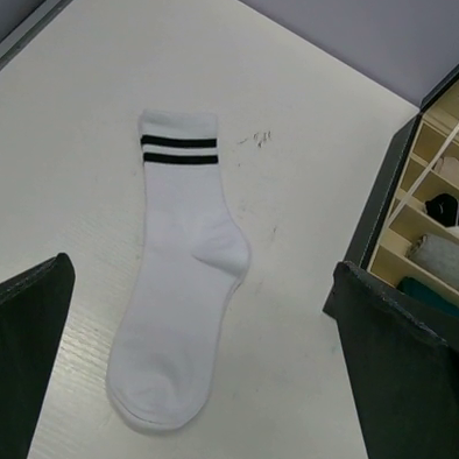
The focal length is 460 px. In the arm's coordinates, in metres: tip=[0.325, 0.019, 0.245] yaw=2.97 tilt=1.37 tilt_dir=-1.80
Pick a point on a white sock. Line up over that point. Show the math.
White sock: at (196, 253)
Going straight down, the gripper lands at: (117, 371)
Offset right in the image ≈ 0.055 m
Offset up in the image ≈ 0.102 m
Image right, in the arm's axes = (cos(yaw), sin(yaw)) = (cos(2.97), sin(2.97)) = (-0.985, 0.171)
Image up, in the arm's axes = (-sin(yaw), cos(yaw)) = (-0.171, -0.985)
Move = offset right · image right + offset up · image up = 0.055 · (-0.985, 0.171) + 0.102 · (-0.171, -0.985) = (-0.072, -0.091) m
Goal = tip + move = (0.325, 0.019) + (-0.072, -0.091) = (0.253, -0.072) m
Distance to move = √((-0.072)² + (-0.091)²) = 0.116 m
Lined up before the move (within 0.02 m)? 0.116 ≥ 0.02, so no
